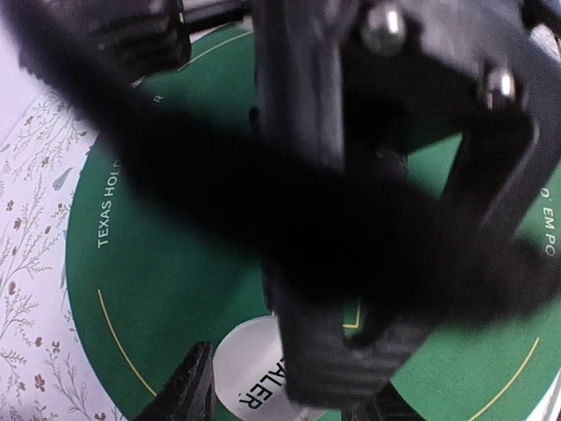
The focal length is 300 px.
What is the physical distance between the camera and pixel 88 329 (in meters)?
0.19

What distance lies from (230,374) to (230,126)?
0.674 feet

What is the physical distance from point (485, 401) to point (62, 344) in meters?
0.33

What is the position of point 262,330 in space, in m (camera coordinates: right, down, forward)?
(-0.005, 0.040, 0.091)

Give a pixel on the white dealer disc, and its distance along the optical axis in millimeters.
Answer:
[244,373], 88 millimeters

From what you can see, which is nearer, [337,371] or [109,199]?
[337,371]

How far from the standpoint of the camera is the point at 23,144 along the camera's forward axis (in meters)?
0.30

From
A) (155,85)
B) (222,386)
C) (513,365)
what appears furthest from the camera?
(155,85)

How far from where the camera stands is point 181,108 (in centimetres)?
26.7

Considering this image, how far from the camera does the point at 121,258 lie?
213mm

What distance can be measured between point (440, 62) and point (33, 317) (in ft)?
1.08

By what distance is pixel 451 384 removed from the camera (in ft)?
0.48

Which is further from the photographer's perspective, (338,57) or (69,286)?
(69,286)

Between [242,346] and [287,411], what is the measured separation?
31 millimetres

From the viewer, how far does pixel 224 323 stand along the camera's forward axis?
0.18 metres

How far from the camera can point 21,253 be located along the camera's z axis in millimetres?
232

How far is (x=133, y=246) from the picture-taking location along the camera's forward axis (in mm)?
216

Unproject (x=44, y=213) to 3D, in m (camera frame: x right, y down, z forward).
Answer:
(-0.244, 0.008, 0.247)
